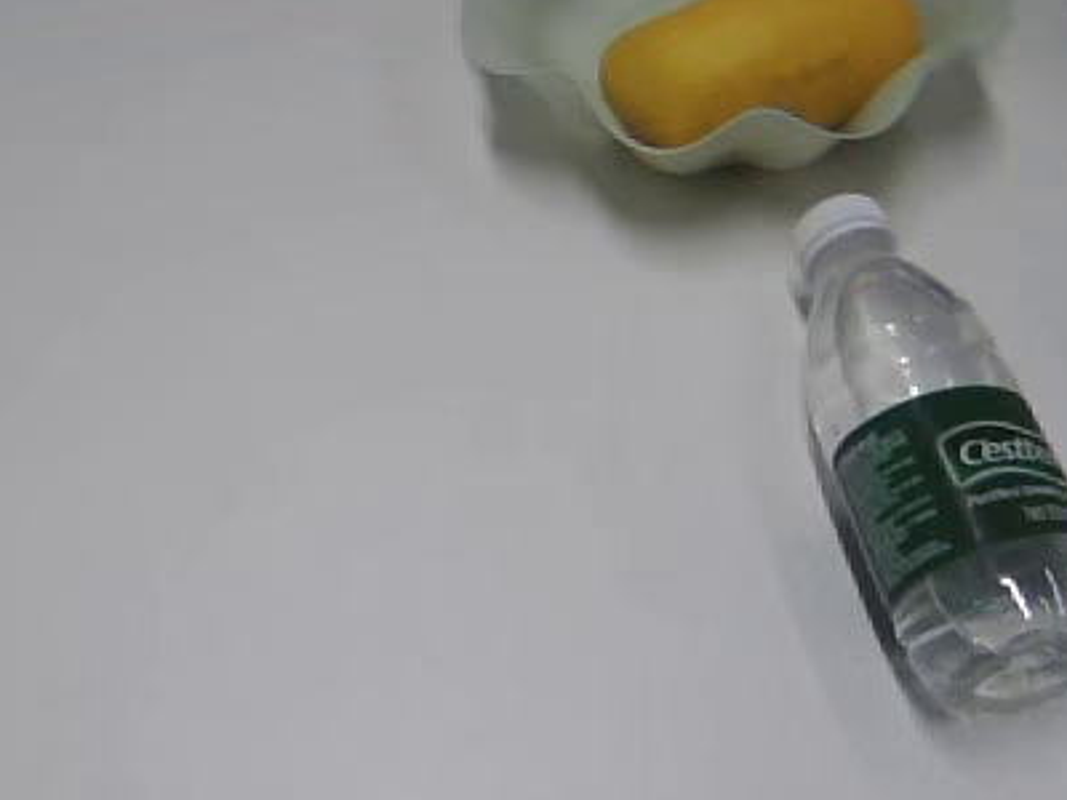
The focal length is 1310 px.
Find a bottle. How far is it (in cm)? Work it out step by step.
Location: (985, 561)
Opposite edges: (832, 495), (1029, 407)
Size in the image = √((1029 - 832)² + (495 - 407)²) = 216 px
Real size ≈ 6.0 cm
Distance from the camera = focal length × real size / size in the image = 1310 × 6.0 / 216 = 36.4 cm
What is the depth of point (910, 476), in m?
0.36
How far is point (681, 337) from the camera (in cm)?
45.0
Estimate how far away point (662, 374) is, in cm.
44.1
